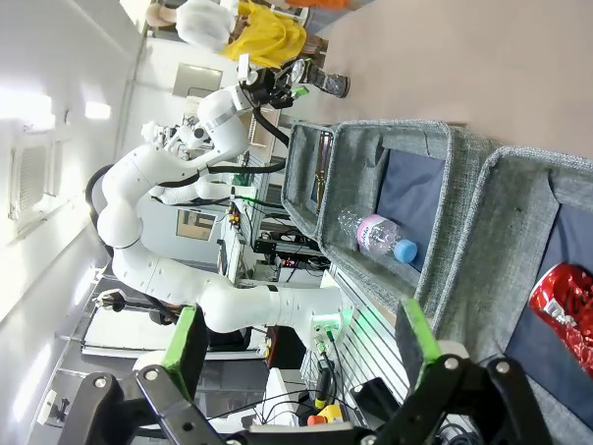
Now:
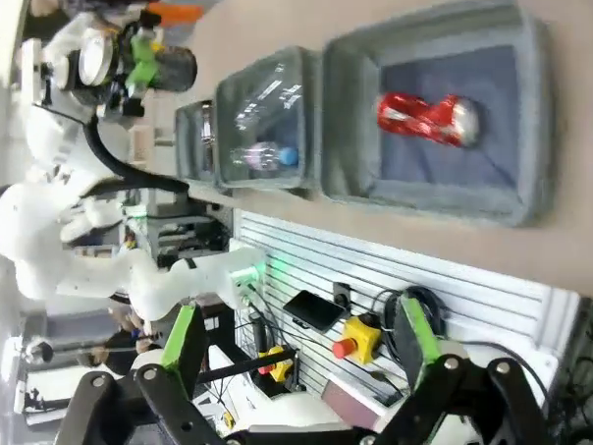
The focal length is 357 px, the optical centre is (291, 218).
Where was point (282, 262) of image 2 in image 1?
[367, 323]
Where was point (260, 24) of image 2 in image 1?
[409, 52]
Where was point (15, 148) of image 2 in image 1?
[140, 93]
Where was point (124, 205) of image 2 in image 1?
[235, 183]
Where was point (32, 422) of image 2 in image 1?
[88, 353]
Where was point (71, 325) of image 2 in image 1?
hidden
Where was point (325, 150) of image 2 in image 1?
[447, 304]
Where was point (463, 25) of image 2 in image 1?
out of view
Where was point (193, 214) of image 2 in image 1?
hidden
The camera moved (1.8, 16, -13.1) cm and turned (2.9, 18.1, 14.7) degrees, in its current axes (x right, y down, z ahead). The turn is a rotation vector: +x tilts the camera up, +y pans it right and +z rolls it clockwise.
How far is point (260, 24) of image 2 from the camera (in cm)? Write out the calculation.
Same point in image 1: (409, 52)
Lens distortion: too large to triangulate
Estimated depth ≈ 72.9 cm
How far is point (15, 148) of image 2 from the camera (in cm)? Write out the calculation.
Same point in image 1: (140, 93)
Lens distortion: too large to triangulate
Estimated depth ≈ 404.6 cm
